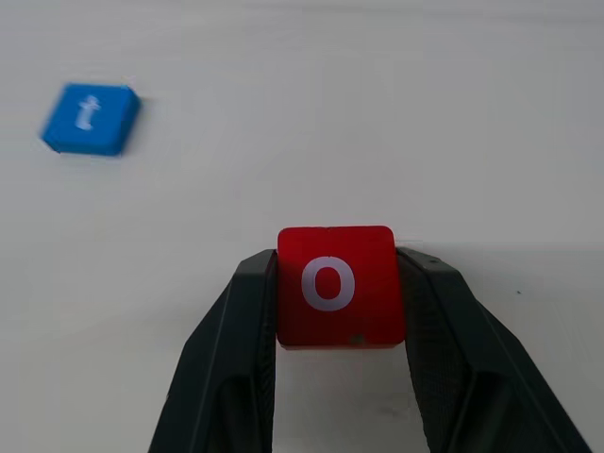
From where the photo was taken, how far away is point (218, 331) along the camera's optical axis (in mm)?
65

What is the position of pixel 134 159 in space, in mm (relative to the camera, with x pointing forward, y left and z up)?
(162, 71, 29)

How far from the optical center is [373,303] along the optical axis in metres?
0.089

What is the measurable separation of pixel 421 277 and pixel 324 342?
0.027 meters

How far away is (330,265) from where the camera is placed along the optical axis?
9.2 cm

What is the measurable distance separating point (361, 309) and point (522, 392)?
0.037 metres

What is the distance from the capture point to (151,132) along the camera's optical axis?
168 mm

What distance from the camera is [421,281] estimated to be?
77 millimetres

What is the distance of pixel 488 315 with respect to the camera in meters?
0.066

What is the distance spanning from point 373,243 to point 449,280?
0.024 metres

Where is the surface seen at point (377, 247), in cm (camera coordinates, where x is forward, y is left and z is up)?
(9.4, -2.0, -0.5)

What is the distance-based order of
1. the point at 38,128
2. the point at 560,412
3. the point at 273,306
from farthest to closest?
the point at 38,128 > the point at 273,306 > the point at 560,412

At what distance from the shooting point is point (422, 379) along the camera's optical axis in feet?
0.250

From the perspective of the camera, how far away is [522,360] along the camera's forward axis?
2.41 inches

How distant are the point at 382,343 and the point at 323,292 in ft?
0.060

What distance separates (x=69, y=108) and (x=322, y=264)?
138 millimetres

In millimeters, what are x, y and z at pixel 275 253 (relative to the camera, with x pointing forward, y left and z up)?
(98, 6, -7)

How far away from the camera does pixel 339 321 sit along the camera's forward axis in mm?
88

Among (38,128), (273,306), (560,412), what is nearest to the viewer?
(560,412)

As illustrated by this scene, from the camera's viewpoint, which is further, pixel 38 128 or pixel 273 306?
pixel 38 128

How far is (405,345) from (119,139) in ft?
0.455
